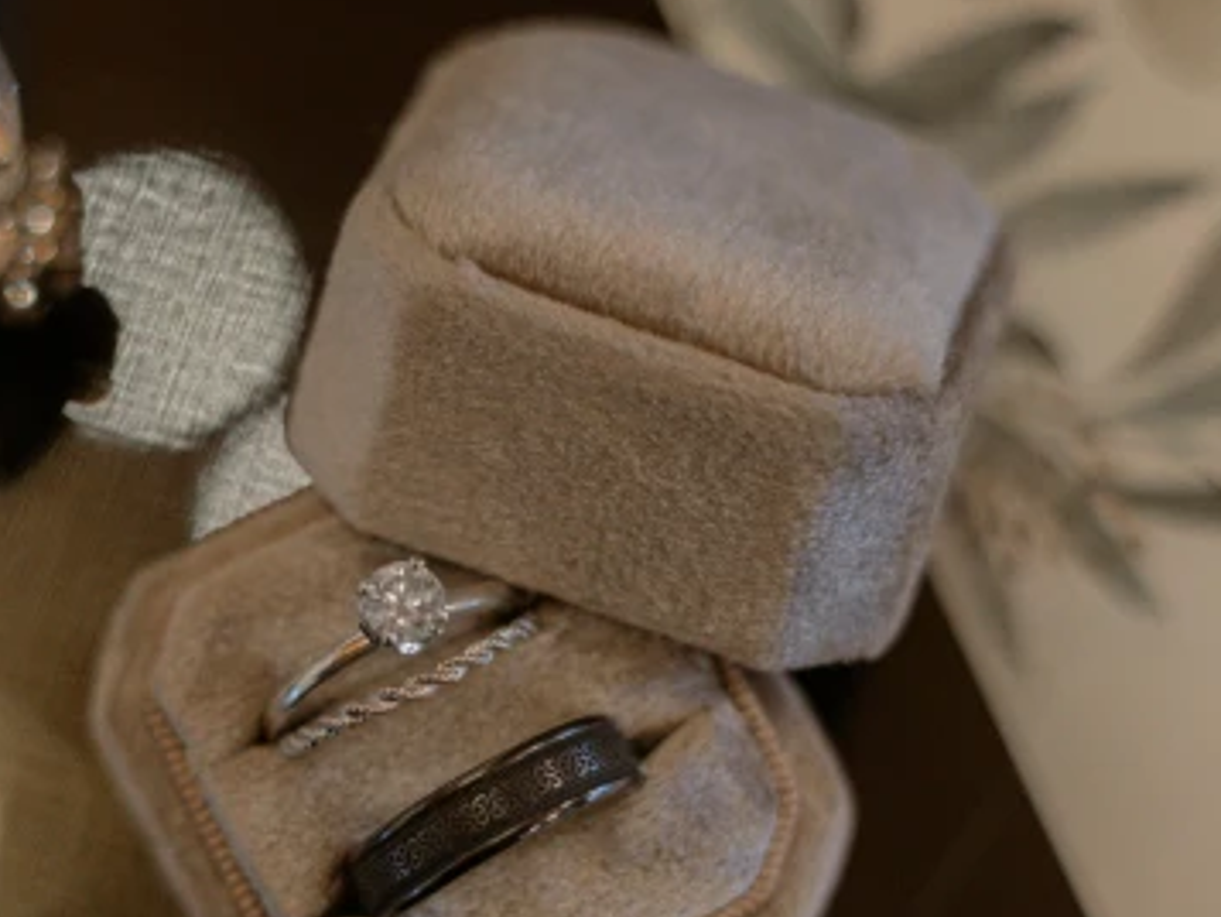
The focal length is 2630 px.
The men's dark ring at (490, 816) lies at a distance from the ring box lid at (654, 347) of about 0.035m.
The distance from the surface at (241, 1) to the velvet ring box at (617, 477) is 0.064m.
The depth of the ring box lid is 0.185m.
The velvet ring box has a depth from the camera of 0.191m.
The actual distance between the surface at (890, 227) and the surface at (176, 785) is close to 0.068m.
The scene depth at the men's dark ring is 0.188m.
The surface at (241, 1) lies at roughly 0.226m from the camera.
In this image, the depth of the surface at (162, 860) is roughly 0.205m.
